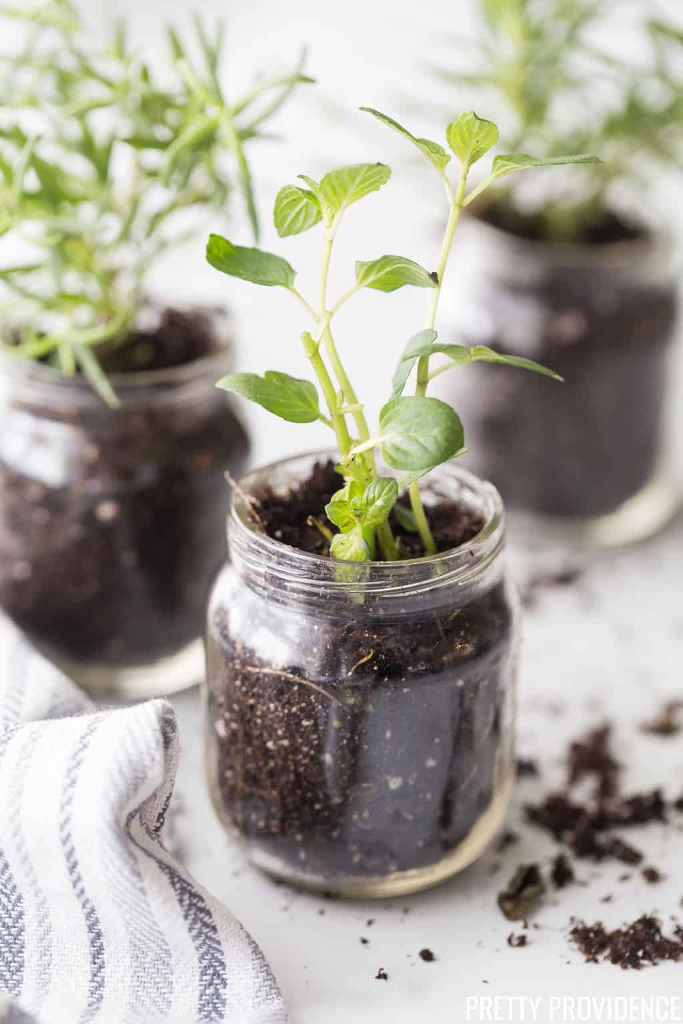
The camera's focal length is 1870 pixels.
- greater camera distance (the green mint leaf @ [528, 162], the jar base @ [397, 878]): the jar base
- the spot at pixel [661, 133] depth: 53.0 cm
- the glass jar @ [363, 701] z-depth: 36.9 cm
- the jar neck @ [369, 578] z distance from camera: 36.6 cm
